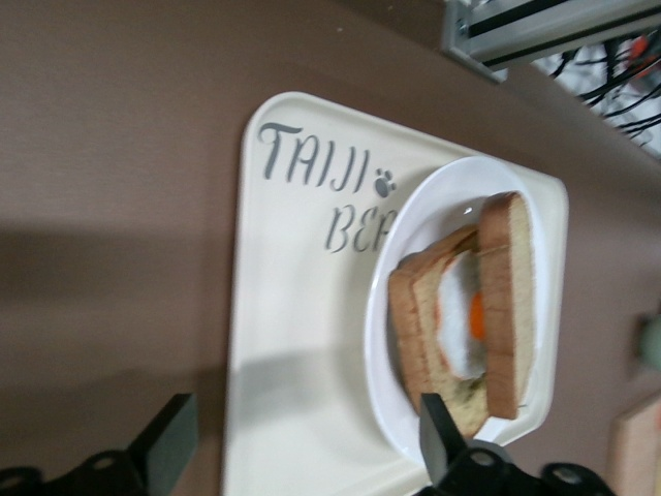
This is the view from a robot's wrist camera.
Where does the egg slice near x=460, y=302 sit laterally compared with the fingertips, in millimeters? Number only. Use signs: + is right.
+95

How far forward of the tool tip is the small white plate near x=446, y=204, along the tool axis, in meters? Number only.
0.126

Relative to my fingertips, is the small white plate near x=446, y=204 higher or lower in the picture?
higher

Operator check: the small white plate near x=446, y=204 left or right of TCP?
right

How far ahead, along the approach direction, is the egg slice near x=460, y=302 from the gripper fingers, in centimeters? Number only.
10.6

